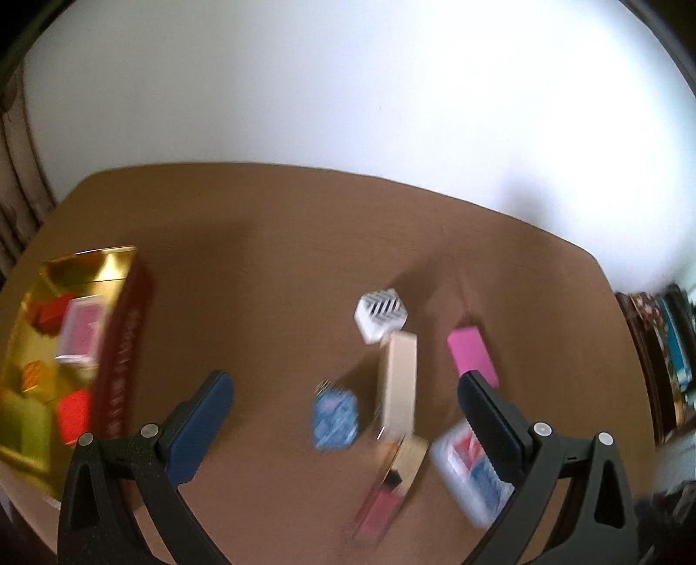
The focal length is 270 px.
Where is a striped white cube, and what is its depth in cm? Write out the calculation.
Pixel: (381, 314)
Opposite edges: (357, 325), (402, 303)
Span in pixels = √((402 - 357)² + (325 - 303)²) = 50 px
Actual span ≈ 5.1 cm
Depth = focal length · actual span / span in pixels = 270 · 5.1 / 50 = 27.5 cm
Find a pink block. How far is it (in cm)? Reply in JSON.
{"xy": [472, 357], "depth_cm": 25.8}
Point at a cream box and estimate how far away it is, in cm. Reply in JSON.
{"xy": [399, 383], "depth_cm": 22.4}
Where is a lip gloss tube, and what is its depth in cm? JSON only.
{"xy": [383, 500], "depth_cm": 16.3}
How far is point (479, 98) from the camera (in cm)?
27.0
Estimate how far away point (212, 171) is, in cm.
38.5
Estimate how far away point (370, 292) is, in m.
0.301
